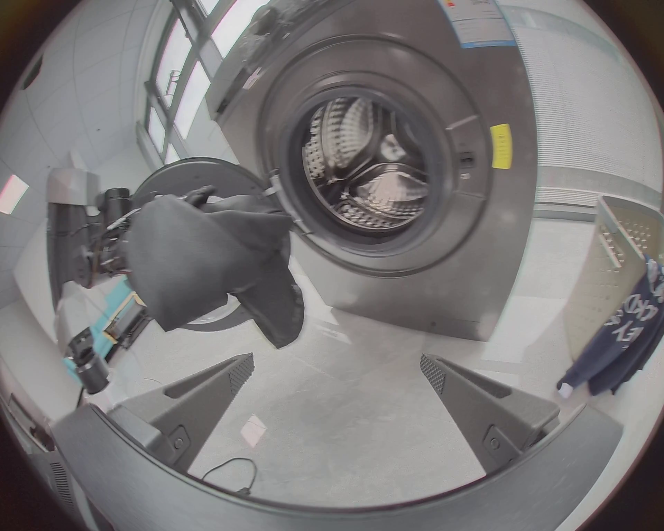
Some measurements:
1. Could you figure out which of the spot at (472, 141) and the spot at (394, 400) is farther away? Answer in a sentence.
The spot at (394, 400) is the farther one.
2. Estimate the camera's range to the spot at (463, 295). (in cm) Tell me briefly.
About 31.1 cm from the camera.
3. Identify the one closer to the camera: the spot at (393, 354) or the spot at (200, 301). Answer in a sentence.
Pretty sure it's the spot at (200, 301).
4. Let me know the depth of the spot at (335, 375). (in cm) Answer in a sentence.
That's 49.7 cm.
